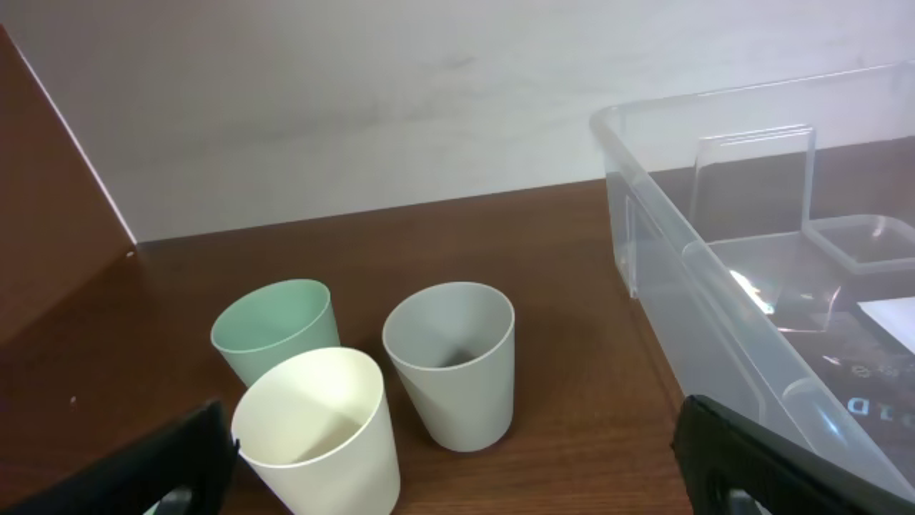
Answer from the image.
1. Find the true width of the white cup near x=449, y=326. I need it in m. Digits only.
0.064
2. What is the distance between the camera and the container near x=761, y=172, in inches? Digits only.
15.5
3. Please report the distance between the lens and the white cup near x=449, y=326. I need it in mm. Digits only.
310
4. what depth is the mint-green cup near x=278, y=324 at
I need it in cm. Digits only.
34.5
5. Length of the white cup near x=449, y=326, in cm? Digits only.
10.1
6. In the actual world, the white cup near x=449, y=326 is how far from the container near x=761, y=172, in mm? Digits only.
304
